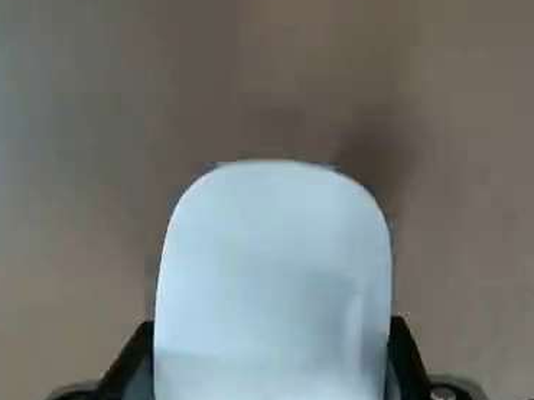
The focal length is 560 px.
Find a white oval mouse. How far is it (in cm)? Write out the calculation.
Location: (274, 290)
Edges: (156, 322), (388, 322)
Span in pixels = 388 - 156 = 232 px
Real span ≈ 5.3 cm
Depth = focal length × real span / span in pixels = 560 × 5.3 / 232 = 12.8 cm
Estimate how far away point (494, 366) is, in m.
0.189
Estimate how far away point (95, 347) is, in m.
0.205
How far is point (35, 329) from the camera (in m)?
0.207
